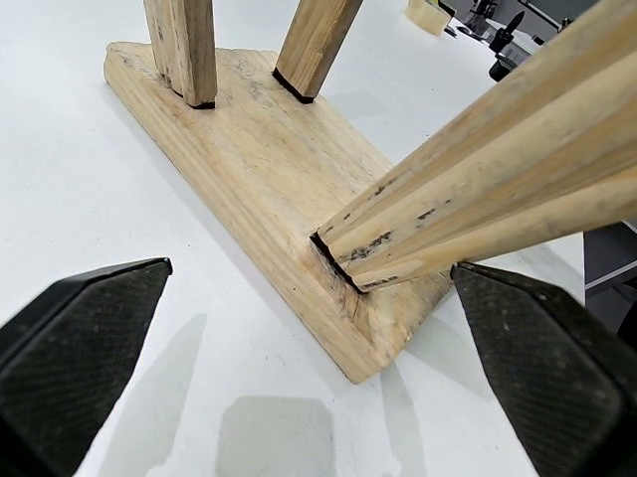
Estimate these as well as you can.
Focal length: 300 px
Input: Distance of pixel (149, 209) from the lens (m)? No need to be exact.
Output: 0.15 m
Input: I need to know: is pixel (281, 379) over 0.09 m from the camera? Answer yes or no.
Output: Yes
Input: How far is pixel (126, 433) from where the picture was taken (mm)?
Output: 103 mm
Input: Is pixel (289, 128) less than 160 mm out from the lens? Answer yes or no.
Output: No
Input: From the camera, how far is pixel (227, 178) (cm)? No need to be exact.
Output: 15 cm
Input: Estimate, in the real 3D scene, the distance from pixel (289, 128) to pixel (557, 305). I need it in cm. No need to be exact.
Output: 19 cm
